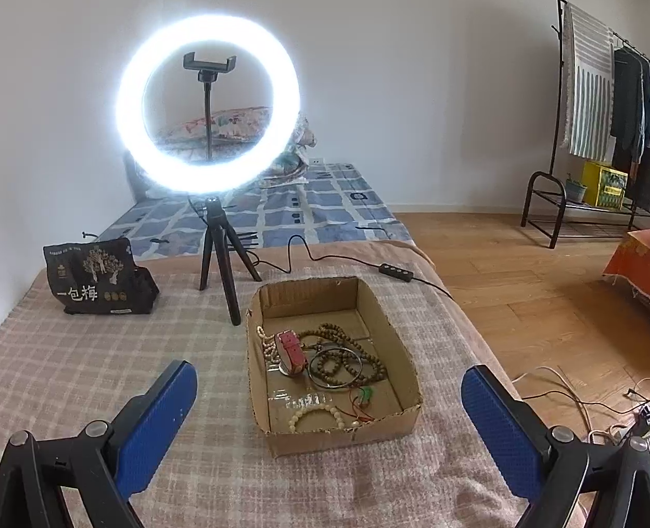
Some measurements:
Q: How far does the camera sit from the small tripod at (226,275)? Measure in inches. Use a full sentence.
A: Measured from the camera, the small tripod at (226,275) is 19.8 in away.
Q: How far does the camera sit from the black snack bag at (98,280)? Measure in inches. Use a full sentence.
A: Measured from the camera, the black snack bag at (98,280) is 19.0 in away.
Q: How far does the camera sit from point (526,291)? Measure in inches. Use a full sentence.
A: Measured from the camera, point (526,291) is 44.5 in away.
Q: How far does the camera sit from point (224,349)? Measure in inches. Use a full sentence.
A: Measured from the camera, point (224,349) is 17.5 in away.
Q: How far does the camera sit from the shallow cardboard box at (344,435)? Measure in inches. Use a full sentence.
A: Measured from the camera, the shallow cardboard box at (344,435) is 10.8 in away.
